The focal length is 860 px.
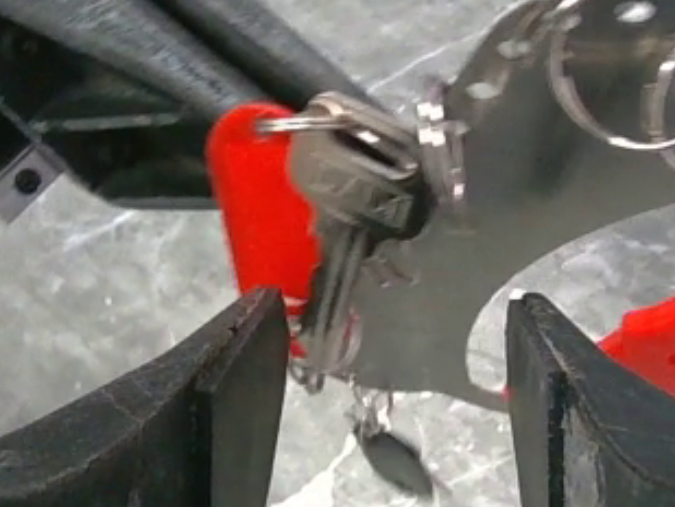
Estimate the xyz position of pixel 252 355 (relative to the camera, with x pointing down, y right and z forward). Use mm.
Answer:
(15, -12, 128)

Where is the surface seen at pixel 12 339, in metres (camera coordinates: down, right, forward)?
(0.043, -0.165, 0.461)

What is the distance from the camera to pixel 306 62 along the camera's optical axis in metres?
0.150

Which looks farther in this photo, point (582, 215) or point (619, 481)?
point (582, 215)

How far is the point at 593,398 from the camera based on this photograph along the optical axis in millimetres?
92

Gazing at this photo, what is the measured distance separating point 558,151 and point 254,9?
0.059 m

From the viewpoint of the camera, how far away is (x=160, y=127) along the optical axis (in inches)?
6.79

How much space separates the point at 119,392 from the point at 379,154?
2.51 inches

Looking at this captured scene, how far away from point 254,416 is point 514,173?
0.056 metres

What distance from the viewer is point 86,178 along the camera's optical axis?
191 mm

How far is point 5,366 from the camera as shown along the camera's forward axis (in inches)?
17.88

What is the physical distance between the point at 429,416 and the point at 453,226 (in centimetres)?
23.8

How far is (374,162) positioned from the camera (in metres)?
0.144

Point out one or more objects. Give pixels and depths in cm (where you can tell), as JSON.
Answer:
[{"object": "small silver key", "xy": [344, 241], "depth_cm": 15.4}, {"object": "keyring", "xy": [654, 75]}]

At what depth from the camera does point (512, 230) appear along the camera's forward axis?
147 mm

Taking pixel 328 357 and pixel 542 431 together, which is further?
pixel 328 357

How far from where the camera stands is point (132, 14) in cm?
14.7

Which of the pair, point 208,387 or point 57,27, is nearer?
point 208,387
